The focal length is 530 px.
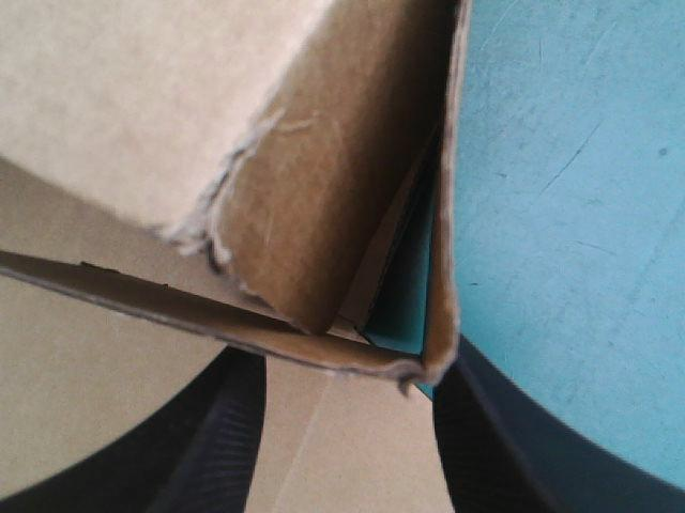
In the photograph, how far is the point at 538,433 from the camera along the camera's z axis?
0.258ft

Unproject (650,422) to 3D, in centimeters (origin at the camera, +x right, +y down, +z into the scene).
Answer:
(13.9, 8.6, 24.0)

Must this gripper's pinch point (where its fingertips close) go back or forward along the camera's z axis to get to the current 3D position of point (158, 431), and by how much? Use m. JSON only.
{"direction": "back", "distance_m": 0.043}

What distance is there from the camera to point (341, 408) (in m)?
0.264

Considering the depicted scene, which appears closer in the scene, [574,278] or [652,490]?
[652,490]

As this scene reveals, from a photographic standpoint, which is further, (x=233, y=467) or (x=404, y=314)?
(x=404, y=314)

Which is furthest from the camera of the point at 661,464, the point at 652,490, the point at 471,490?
the point at 661,464

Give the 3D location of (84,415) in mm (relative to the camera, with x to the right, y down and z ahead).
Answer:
(-140, 100, 290)

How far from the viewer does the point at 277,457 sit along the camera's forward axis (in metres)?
0.268

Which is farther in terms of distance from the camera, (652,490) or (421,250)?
(421,250)

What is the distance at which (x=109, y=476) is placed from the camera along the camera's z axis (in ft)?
0.219

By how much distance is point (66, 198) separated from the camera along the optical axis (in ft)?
1.008

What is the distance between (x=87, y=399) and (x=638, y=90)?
325mm

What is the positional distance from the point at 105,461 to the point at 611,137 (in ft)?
0.843

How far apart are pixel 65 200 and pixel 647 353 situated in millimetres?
313

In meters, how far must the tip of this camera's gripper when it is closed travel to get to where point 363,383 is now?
0.149

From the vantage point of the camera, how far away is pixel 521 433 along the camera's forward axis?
0.079 m

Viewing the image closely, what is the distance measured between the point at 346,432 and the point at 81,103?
8.76 inches

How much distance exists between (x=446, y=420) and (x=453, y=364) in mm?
14

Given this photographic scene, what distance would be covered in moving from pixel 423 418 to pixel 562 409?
6.4cm

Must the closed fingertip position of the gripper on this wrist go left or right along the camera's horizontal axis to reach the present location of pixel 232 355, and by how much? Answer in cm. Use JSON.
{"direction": "left", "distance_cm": 2.3}

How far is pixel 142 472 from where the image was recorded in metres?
0.068

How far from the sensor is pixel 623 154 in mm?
254

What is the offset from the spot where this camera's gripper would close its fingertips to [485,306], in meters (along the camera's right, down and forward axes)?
(0.068, 0.004, 0.135)

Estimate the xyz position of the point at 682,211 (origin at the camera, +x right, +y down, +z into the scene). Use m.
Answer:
(0.158, -0.010, 0.247)

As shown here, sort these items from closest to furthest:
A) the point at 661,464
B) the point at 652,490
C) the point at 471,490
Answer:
the point at 652,490
the point at 471,490
the point at 661,464

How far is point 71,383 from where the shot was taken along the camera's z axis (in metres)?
0.294
